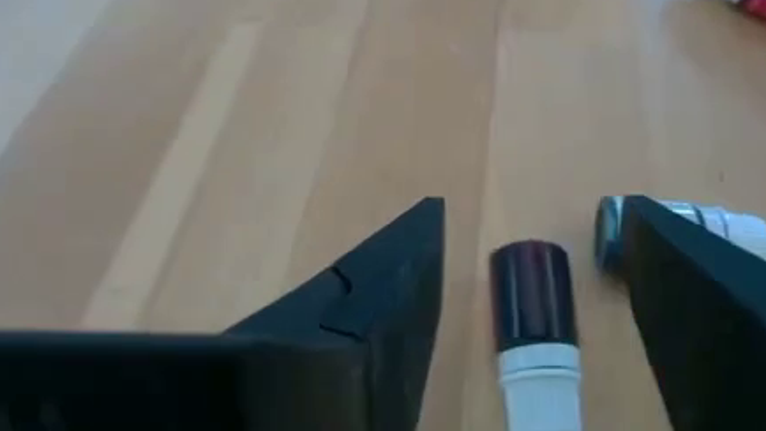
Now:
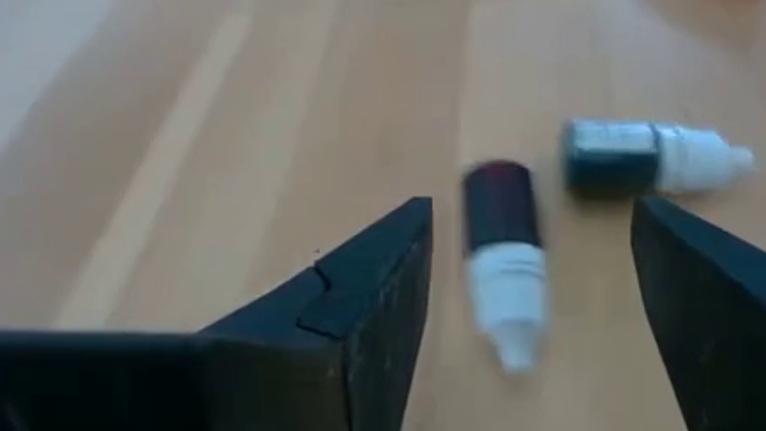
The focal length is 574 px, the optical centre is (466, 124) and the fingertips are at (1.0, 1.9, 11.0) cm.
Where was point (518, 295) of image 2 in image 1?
[556, 405]
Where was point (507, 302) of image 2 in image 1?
[544, 415]
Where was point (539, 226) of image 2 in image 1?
[575, 321]
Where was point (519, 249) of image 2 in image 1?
[556, 350]
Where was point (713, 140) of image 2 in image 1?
[758, 227]
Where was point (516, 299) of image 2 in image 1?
[553, 410]
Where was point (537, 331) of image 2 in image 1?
out of view
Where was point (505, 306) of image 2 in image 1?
[542, 419]
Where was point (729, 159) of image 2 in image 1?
out of view
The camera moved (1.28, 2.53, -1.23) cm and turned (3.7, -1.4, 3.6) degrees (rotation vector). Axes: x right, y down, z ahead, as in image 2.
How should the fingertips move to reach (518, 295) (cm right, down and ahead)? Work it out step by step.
In image 1: (556, 405)
Lens distortion: small
Without the rotation = (556, 405) rotated by (-3.7, 1.4, -3.6) degrees = (593, 447)
Disparity in y = 447 − 295 = 152 px
Pixels from centre = 447 − 124 = 323 px
Depth = (focal length × move down − pixels from centre × move ahead) ÷ disparity = (574 × 2.53 − 323 × (-1.23)) ÷ 152 = (1452.22 − (-397.29)) ÷ 152 = 1849.51 ÷ 152 = 12.2 cm
Right of the camera = (x − centre x) × depth ÷ focal length = (518 − 466) × 12.2 ÷ 574 = 1.1 cm
Down from the camera = (y − centre y) × depth ÷ focal length = (295 − 124) × 12.2 ÷ 574 = 3.6 cm
From the fingertips = (right, down, depth) − fingertips = (1.1, 3.6, 12.2) − (1.0, 1.9, 11.0) = (0.1, 1.7, 1.2) cm
Between the fingers? no
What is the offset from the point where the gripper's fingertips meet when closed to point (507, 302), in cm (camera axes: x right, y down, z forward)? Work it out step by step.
In image 1: (544, 415)
Lens distortion: small
Without the rotation = (544, 415) rotated by (-3.7, 1.4, -3.6) degrees = (581, 458)
Disparity in y = 458 − 302 = 156 px
Pixels from centre = 458 − 124 = 334 px
Depth = (focal length × move down − pixels from centre × move ahead) ÷ disparity = (574 × 2.53 − 334 × (-1.23)) ÷ 156 = (1452.22 − (-410.82)) ÷ 156 = 1863.04 ÷ 156 = 11.9 cm
Right of the camera = (x − centre x) × depth ÷ focal length = (507 − 466) × 11.9 ÷ 574 = 0.9 cm
Down from the camera = (y − centre y) × depth ÷ focal length = (302 − 124) × 11.9 ÷ 574 = 3.7 cm
From the fingertips = (right, down, depth) − fingertips = (0.9, 3.7, 11.9) − (1.0, 1.9, 11.0) = (-0.1, 1.8, 0.9) cm
Between the fingers? no
